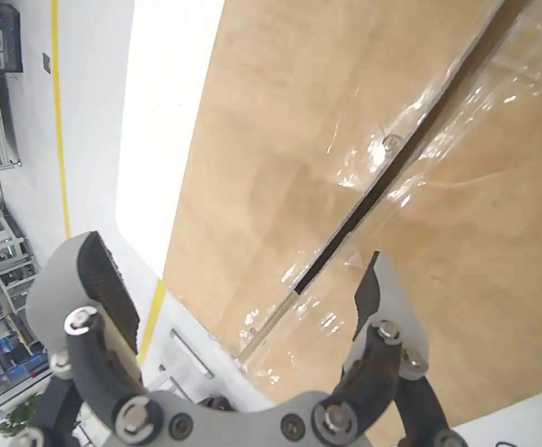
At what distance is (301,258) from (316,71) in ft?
0.340

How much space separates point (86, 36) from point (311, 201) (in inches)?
76.20

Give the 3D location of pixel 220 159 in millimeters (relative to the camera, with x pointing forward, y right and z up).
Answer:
(179, -34, 43)

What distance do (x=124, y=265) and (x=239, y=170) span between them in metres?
2.241

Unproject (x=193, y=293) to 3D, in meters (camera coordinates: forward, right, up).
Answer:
(0.249, -0.076, -0.069)

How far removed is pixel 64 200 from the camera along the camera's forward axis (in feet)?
7.529

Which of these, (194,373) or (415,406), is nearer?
(415,406)

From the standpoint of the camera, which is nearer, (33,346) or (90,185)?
(90,185)

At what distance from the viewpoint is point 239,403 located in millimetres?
1761

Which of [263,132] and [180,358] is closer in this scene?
[263,132]

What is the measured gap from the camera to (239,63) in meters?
0.150

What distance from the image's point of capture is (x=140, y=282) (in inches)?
77.83

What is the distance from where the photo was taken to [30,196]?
2893 mm

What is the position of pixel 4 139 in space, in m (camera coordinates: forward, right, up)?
(2.430, -2.838, 0.924)

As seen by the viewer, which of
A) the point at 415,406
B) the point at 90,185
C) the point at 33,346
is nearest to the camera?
the point at 415,406

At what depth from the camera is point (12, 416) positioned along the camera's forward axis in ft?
13.163

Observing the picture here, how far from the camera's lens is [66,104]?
5.649 feet

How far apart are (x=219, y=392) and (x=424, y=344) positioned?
86.95 inches

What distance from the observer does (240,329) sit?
0.226 meters

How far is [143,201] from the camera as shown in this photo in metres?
0.529

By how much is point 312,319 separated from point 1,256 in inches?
222.96

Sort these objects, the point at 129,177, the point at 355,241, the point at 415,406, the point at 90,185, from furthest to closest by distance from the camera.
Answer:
the point at 90,185
the point at 129,177
the point at 355,241
the point at 415,406

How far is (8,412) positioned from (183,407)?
24.475 feet
